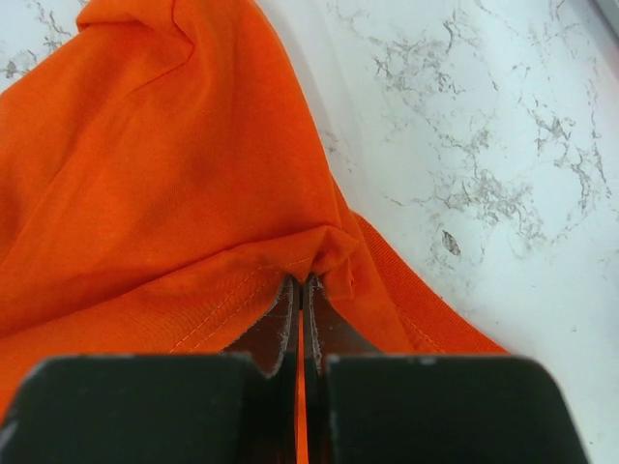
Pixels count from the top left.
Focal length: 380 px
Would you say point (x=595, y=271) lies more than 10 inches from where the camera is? Nope.
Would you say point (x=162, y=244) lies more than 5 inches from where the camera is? Yep.
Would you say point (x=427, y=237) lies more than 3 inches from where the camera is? Yep.
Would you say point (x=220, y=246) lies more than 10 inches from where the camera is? Nope.
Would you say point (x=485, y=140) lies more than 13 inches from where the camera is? Nope.
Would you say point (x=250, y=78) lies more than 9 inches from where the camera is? Nope.
